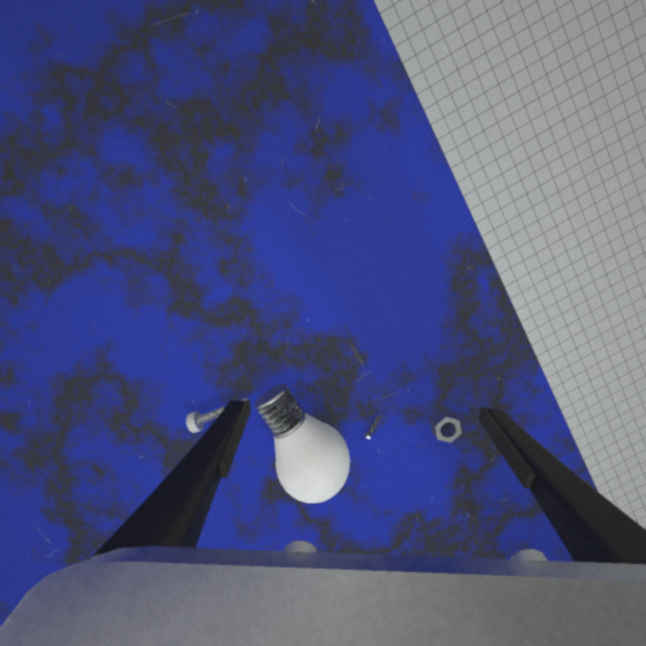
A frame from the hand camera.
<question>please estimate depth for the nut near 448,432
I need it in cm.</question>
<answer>About 23.3 cm.</answer>
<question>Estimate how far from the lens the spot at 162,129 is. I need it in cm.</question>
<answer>About 19.0 cm.</answer>
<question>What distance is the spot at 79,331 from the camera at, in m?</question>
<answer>About 0.209 m.</answer>
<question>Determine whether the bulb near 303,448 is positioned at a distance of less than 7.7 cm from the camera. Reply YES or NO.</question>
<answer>NO.</answer>
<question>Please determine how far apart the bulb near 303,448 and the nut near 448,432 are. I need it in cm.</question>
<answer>About 12.2 cm.</answer>
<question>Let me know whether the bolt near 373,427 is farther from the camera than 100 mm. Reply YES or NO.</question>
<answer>YES.</answer>
